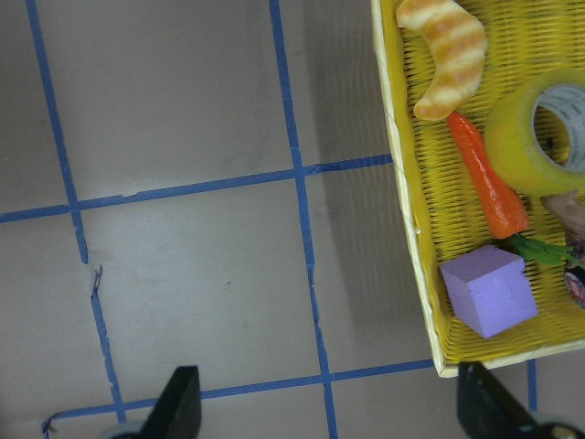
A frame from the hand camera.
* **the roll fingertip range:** 305 mm
